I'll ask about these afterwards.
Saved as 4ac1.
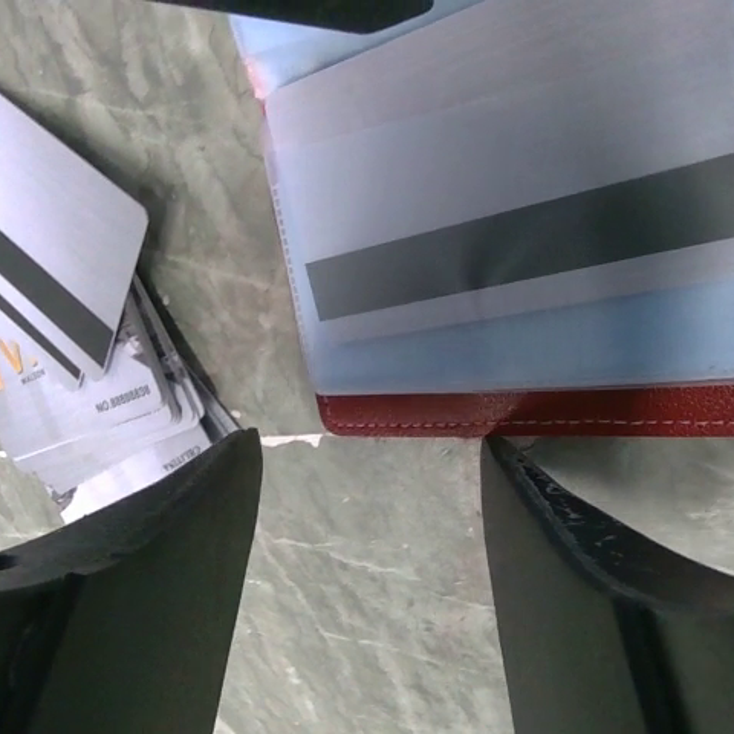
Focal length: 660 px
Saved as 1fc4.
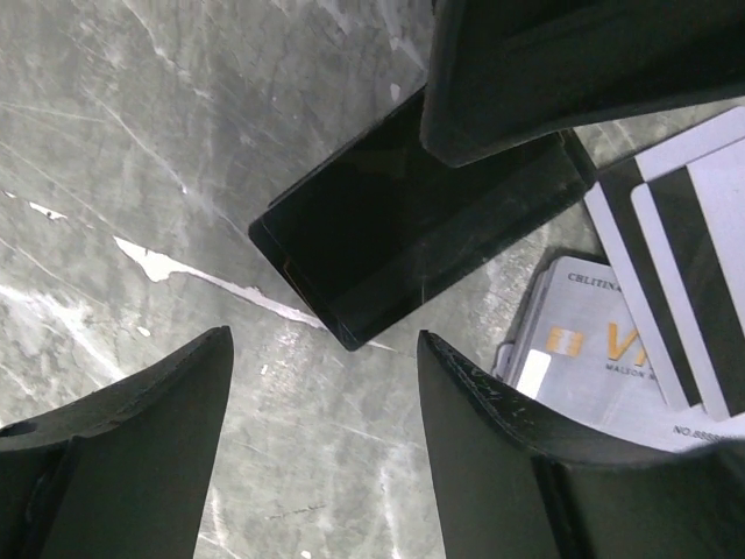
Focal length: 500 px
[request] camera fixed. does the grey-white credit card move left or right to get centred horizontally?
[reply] left
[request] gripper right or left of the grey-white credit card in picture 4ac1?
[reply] right
